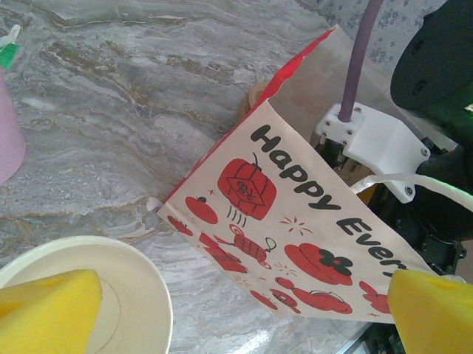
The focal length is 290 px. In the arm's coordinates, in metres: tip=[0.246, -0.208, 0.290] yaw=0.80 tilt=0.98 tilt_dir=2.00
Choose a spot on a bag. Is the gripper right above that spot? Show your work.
Bag: at (261, 206)
Spot straight below the gripper: (174, 296)
Error right in the picture ~ 0.062 m
Error up in the picture ~ 0.066 m
Picture right, in the arm's axes = (cos(yaw), sin(yaw)) = (cos(0.80), sin(0.80)) = (0.697, 0.717)
Picture up, in the arm's axes = (-sin(yaw), cos(yaw)) = (-0.717, 0.697)
Move = error right * picture right + error up * picture up = 0.062 * (0.697, 0.717) + 0.066 * (-0.717, 0.697) = (-0.004, 0.090) m
Target = tip + move = (0.246, -0.208) + (-0.004, 0.090) = (0.242, -0.118) m
Distance to move = sqrt((-0.004)**2 + 0.090**2) = 0.090 m
Lined up (within 0.02 m)? 0.090 >= 0.02, so no
